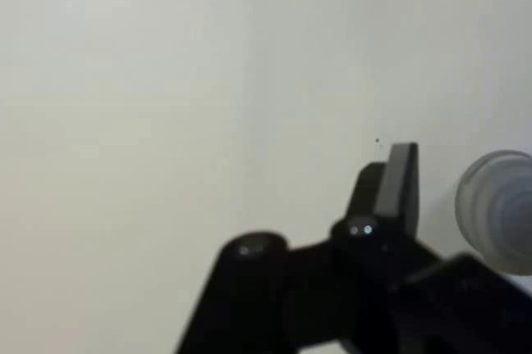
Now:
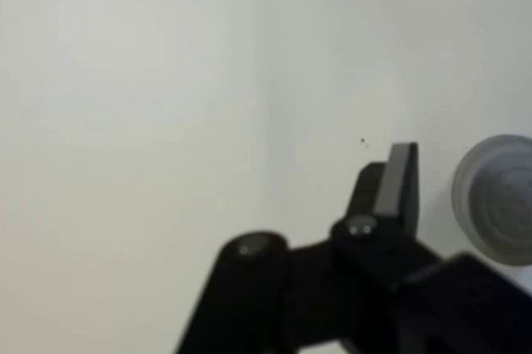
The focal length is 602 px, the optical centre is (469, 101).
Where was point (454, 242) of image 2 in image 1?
[455, 245]
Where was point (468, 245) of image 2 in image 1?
[469, 247]
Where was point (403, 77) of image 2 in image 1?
[418, 83]
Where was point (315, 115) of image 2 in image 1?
[331, 109]
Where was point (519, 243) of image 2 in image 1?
[519, 253]
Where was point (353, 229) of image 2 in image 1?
on the gripper
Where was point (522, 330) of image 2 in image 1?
on the gripper
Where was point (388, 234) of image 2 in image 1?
on the gripper
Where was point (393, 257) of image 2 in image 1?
on the gripper
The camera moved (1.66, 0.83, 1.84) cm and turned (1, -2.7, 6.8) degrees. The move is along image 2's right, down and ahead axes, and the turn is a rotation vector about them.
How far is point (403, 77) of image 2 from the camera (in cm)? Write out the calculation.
Match in image 1: (418, 83)
Lens distortion: small
With the camera's turn undone = (418, 83) rotated by (-1, 2.7, -6.8) degrees = (445, 98)
Parallax in x = 445 − 403 = 42 px
Pixels from centre = 445 − 469 = -24 px
Depth = (focal length × move right − pixels from centre × move ahead) ÷ parallax = (602 × 1.66 − (-24) × 1.84) ÷ 42 = (999.32 − (-44.16)) ÷ 42 = 1043.48 ÷ 42 = 24.8 cm
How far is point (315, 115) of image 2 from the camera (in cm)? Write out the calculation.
Match in image 1: (331, 109)
Lens distortion: small
With the camera's turn undone = (331, 109) rotated by (-1, 2.7, -6.8) degrees = (363, 134)
Parallax in x = 363 − 315 = 48 px
Pixels from centre = 363 − 469 = -106 px
Depth = (focal length × move right − pixels from centre × move ahead) ÷ parallax = (602 × 1.66 − (-106) × 1.84) ÷ 48 = (999.32 − (-195.04)) ÷ 48 = 1194.36 ÷ 48 = 24.9 cm
